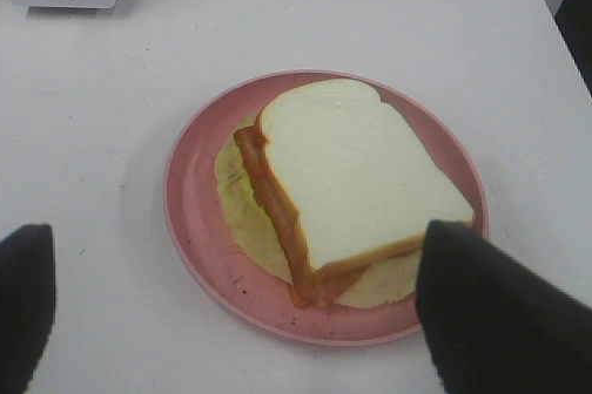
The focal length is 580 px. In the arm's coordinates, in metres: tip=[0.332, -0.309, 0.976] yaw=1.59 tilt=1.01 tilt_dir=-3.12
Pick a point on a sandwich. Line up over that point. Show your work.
Sandwich: at (355, 176)
Spot straight below the gripper: below the picture
Offset right in the picture ≈ 0.078 m
Offset up in the picture ≈ 0.140 m
Picture right, in the arm's axes = (cos(yaw), sin(yaw)) = (cos(1.59), sin(1.59)) = (-0.019, 1.000)
Picture up, in the arm's axes = (-sin(yaw), cos(yaw)) = (-1.000, -0.019)
Move = offset right * picture right + offset up * picture up = 0.078 * (-0.019, 1.000) + 0.140 * (-1.000, -0.019) = (-0.141, 0.075) m
Target = tip + move = (0.332, -0.309) + (-0.141, 0.075) = (0.191, -0.234) m
Distance to move = sqrt((-0.141)^2 + 0.075^2) = 0.160 m
Already lined up (within 0.02 m)? 0.160 >= 0.02, so no
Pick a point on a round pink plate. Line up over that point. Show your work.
Round pink plate: at (196, 204)
Spot straight below the gripper: below the picture
Offset right in the picture ≈ -0.022 m
Offset up in the picture ≈ 0.144 m
Picture right, in the arm's axes = (cos(yaw), sin(yaw)) = (cos(1.59), sin(1.59)) = (-0.019, 1.000)
Picture up, in the arm's axes = (-sin(yaw), cos(yaw)) = (-1.000, -0.019)
Move = offset right * picture right + offset up * picture up = -0.022 * (-0.019, 1.000) + 0.144 * (-1.000, -0.019) = (-0.144, -0.025) m
Target = tip + move = (0.332, -0.309) + (-0.144, -0.025) = (0.188, -0.334) m
Distance to move = sqrt((-0.144)^2 + (-0.025)^2) = 0.146 m
Already lined up (within 0.02 m)? 0.146 >= 0.02, so no
